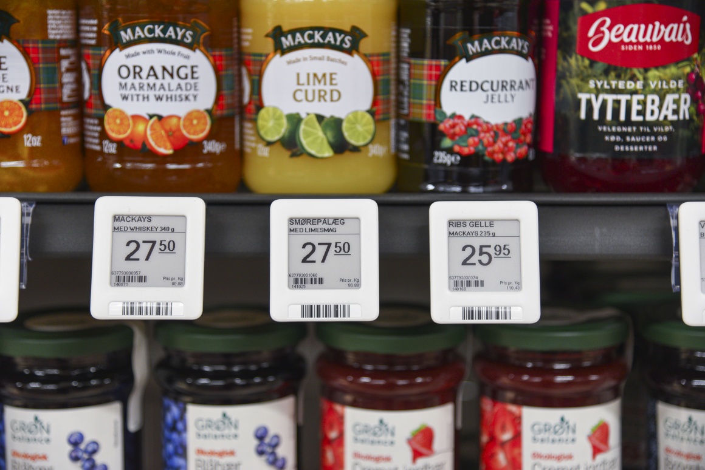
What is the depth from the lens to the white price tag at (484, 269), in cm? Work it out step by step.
Opposite edges: (484, 201), (484, 323)
True span across the view ~ 4.9 cm
Span in the image = 323 - 201 = 122 px
Focal length ~ 1530 px
Depth = focal length * true span / span in the image = 1530 * 4.9 / 122 = 61.5 cm
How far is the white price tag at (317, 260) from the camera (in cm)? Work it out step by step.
Opposite edges: (324, 198), (324, 321)
True span across the view ~ 4.9 cm
Span in the image = 321 - 198 = 123 px
Depth = focal length * true span / span in the image = 1530 * 4.9 / 123 = 61.0 cm
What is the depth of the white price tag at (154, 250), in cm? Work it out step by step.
Opposite edges: (147, 196), (147, 319)
True span across the view ~ 4.9 cm
Span in the image = 319 - 196 = 123 px
Depth = focal length * true span / span in the image = 1530 * 4.9 / 123 = 61.0 cm
